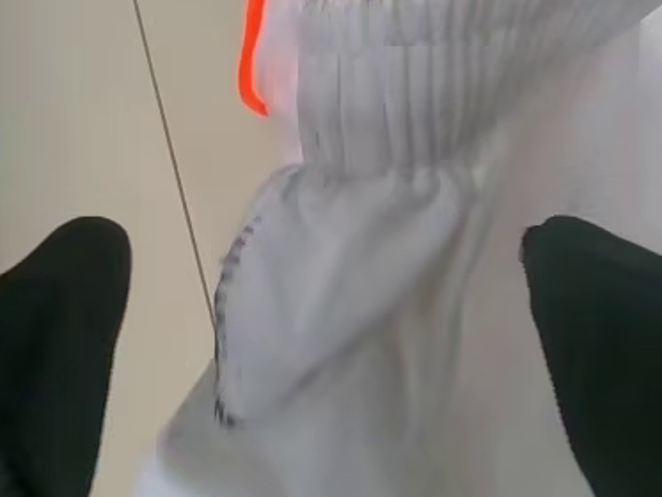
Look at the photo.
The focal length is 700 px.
(1) Please give distance of the surface at (119,279) from the surface at (634,370). Reply in plain English.
Solution: Approximately 6.4 centimetres.
(2) Please give distance of the surface at (91,446) from the surface at (565,354). Reply in plain English.
Solution: Approximately 5.8 centimetres.
(3) Please give distance of the surface at (654,112) from the surface at (194,196). Reply in plain English.
Solution: Approximately 20.1 centimetres.
(4) Find the depth of the surface at (91,446). Reply in plain English.
Solution: Depth: 7.9 centimetres.
